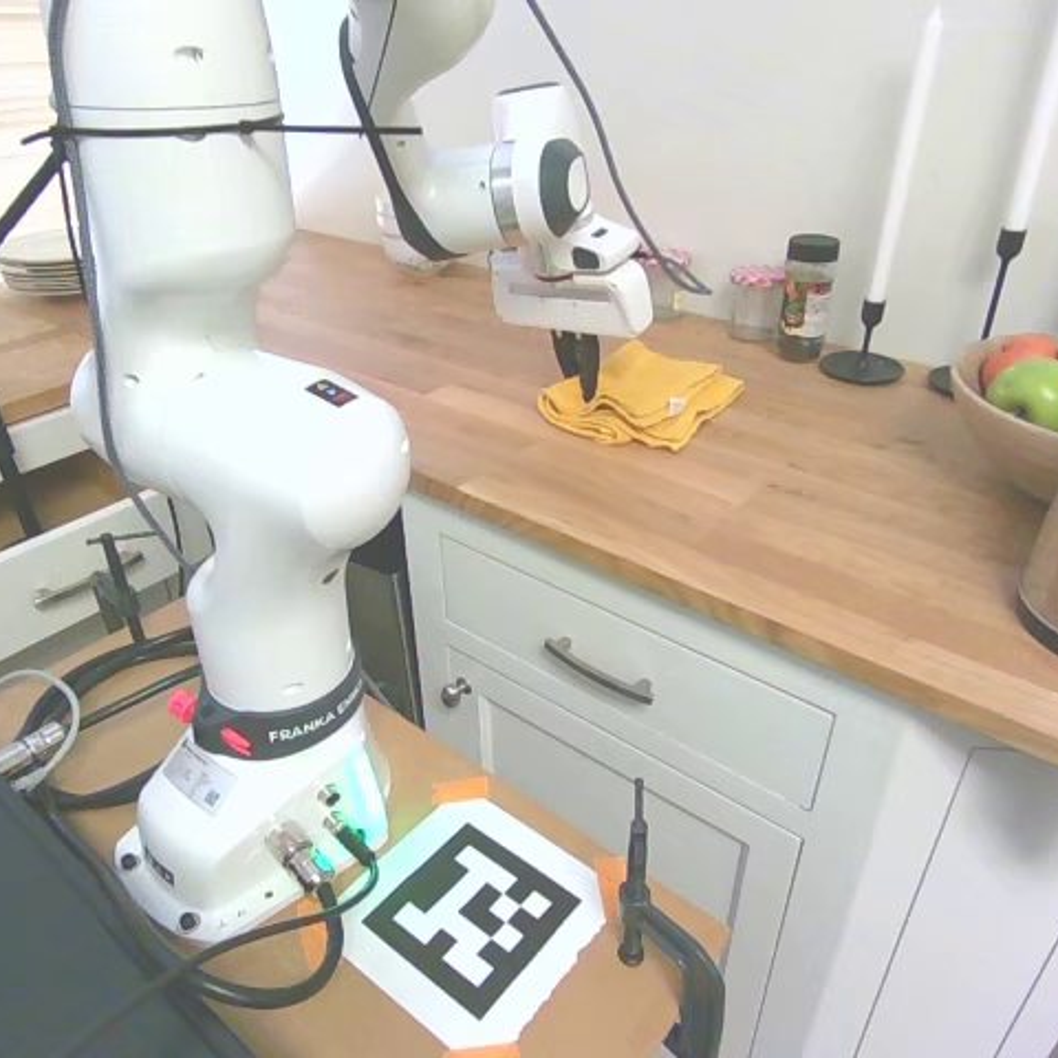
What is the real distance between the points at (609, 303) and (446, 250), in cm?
18.5
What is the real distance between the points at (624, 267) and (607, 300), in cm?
3.9
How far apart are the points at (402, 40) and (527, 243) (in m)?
0.24
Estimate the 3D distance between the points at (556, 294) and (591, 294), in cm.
4.9
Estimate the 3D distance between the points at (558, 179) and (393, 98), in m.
0.17
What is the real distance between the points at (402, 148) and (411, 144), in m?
0.01
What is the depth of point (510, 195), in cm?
78.0
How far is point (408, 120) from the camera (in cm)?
74.0
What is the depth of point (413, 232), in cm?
82.2
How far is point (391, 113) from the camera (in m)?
0.70
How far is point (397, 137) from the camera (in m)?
0.73
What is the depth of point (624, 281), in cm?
89.0
